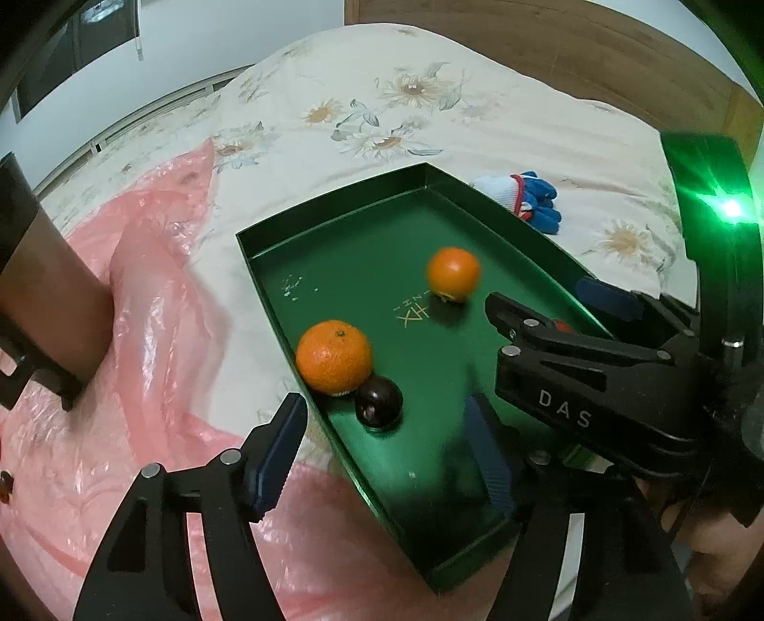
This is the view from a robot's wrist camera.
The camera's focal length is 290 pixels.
**Give your best guess for how wide the orange at pixel [333, 354] is. No need to be exact. Tell me briefly.**
Probably around 4 cm.

**Does the small dark round fruit at pixel [377, 397] measure wider than 5 cm across?**
no

**Along the viewing direction, how far away is the green tray? No need to be exact. Tell me briefly.**
Somewhere near 25 cm.

